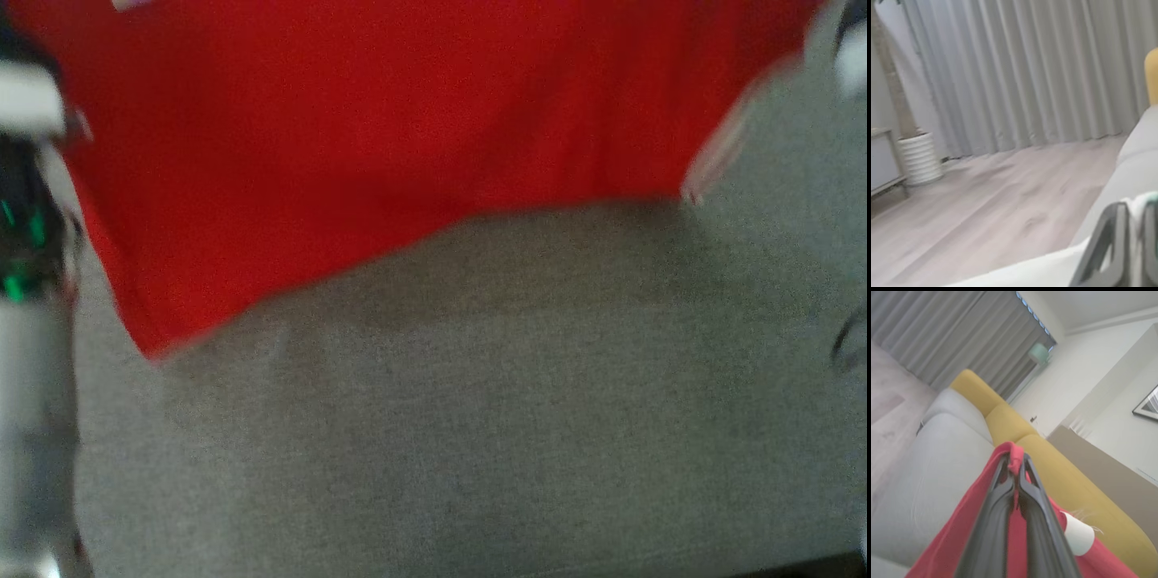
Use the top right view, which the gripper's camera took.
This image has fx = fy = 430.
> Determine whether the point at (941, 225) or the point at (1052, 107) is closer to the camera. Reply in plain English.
It looks like the point at (941, 225) is nearer.
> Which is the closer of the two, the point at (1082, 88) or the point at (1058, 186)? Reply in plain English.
The point at (1058, 186) is the nearer one.
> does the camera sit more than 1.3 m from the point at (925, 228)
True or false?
true
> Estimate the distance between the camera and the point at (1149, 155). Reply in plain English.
It's roughly 1.39 m from the lens.
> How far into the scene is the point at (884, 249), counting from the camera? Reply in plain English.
2.29 m or so.
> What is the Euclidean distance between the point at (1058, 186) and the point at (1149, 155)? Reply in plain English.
About 1.22 m apart.
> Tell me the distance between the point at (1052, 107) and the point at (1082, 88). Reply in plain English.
Best guess: 0.32 m.
